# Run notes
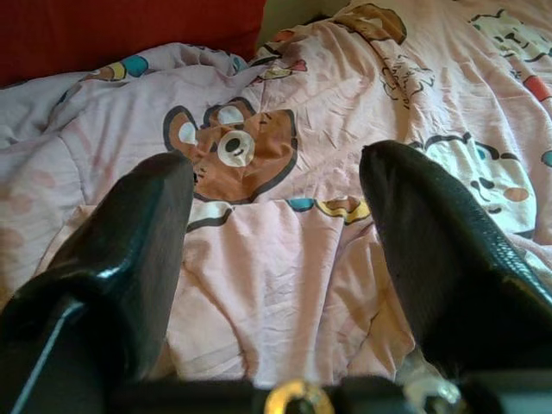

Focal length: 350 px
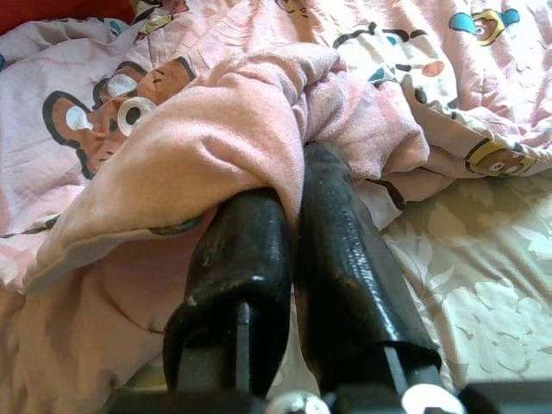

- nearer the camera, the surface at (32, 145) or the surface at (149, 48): The surface at (32, 145)
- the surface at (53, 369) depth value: 10 in
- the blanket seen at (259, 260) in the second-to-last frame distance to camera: 13 in
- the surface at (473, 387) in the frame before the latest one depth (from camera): 2 in
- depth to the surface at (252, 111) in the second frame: 3 in
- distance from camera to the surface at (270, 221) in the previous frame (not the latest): 15 in
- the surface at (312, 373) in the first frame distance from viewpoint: 12 in
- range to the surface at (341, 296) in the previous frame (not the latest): 13 in
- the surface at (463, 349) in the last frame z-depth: 12 in
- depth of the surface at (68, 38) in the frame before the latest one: 16 in
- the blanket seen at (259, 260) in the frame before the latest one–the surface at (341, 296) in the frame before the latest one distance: 3 in
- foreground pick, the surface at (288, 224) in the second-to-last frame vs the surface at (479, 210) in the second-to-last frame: The surface at (479, 210) in the second-to-last frame
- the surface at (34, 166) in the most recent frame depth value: 14 in
